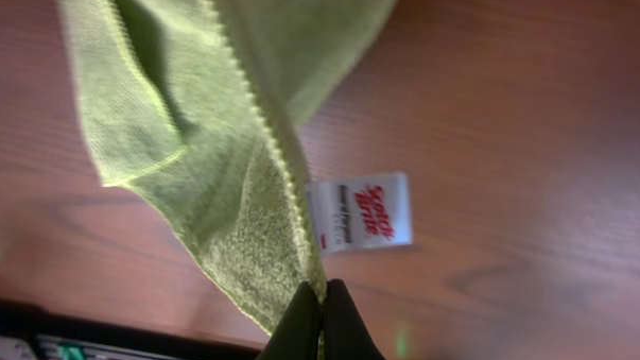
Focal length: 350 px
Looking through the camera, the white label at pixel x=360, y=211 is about 24.5 cm away.
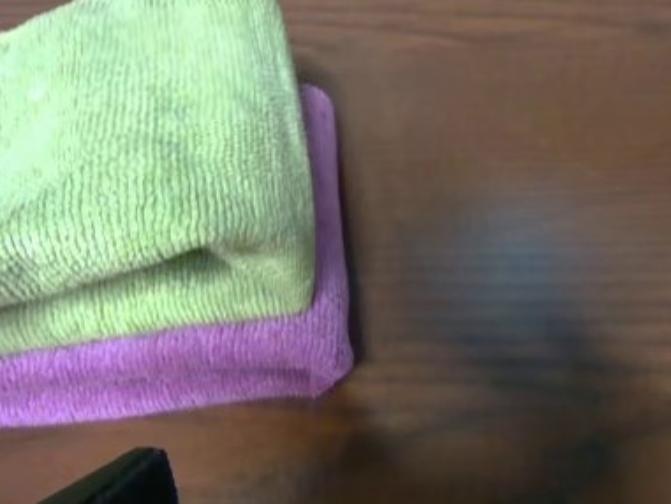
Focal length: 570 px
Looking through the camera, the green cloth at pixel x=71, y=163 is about 15.3 cm away.
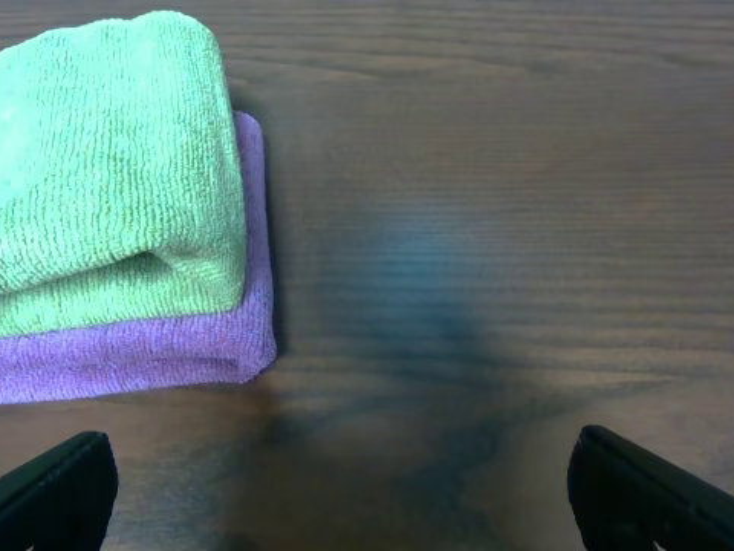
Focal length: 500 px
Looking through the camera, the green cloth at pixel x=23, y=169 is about 13.7 cm away.
